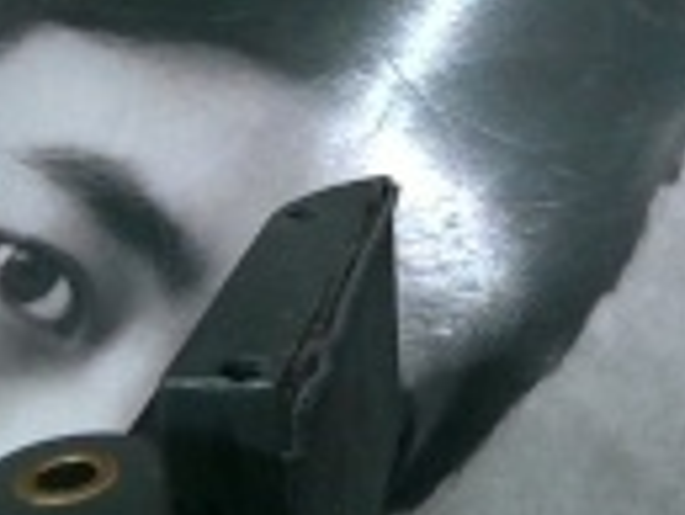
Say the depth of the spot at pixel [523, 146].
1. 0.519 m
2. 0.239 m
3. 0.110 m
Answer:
3.
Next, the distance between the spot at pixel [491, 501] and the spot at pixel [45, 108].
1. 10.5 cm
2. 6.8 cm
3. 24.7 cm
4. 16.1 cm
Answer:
2.
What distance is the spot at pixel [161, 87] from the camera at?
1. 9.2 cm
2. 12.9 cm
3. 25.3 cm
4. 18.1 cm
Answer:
2.
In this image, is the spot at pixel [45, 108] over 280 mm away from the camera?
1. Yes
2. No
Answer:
2.
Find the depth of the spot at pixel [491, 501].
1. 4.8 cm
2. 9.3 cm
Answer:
2.
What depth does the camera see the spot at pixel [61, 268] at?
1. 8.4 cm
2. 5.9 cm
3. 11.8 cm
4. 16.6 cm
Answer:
3.
